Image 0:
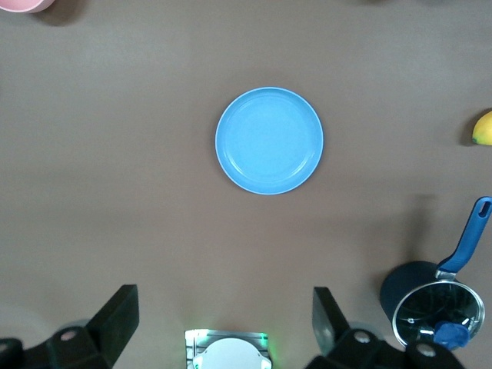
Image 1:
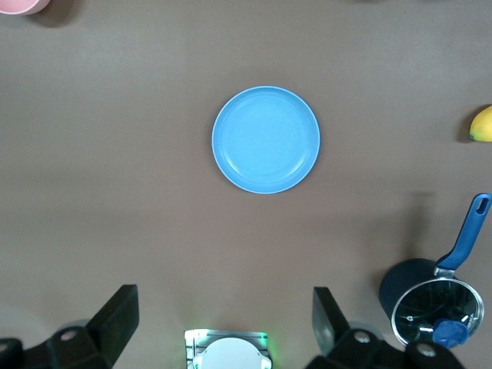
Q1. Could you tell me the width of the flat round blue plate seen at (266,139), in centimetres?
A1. 19.9

